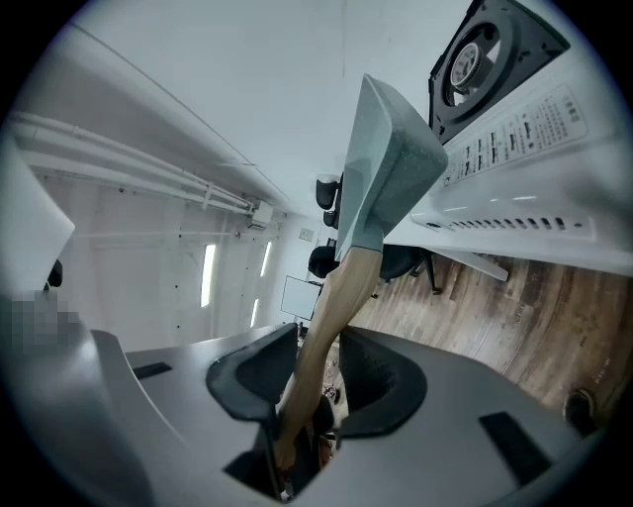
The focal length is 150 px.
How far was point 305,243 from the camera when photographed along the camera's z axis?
5.115m

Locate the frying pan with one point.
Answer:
(391, 167)

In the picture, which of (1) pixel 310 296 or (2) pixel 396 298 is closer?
(2) pixel 396 298

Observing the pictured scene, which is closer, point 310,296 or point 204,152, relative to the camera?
point 204,152

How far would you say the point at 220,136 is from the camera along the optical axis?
1065mm

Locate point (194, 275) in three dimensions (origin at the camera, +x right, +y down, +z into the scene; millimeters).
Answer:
(-2867, 536, 2881)

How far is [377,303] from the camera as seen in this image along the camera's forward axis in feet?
7.234

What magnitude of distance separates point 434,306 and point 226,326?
224.87 inches

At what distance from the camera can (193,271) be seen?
2.839 m

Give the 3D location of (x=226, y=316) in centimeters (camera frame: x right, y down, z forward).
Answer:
(-303.0, 213.3, 433.8)

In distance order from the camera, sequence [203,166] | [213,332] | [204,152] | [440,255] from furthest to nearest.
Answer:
[213,332] > [203,166] > [204,152] > [440,255]

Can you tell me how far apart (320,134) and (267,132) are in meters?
0.447

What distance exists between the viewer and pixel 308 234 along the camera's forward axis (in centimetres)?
509.5

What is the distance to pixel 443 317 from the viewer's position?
0.876 m

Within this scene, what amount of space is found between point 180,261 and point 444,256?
163.72 inches

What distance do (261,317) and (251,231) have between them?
331.9cm

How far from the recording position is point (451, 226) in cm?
15.0

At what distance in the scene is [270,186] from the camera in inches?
105.62
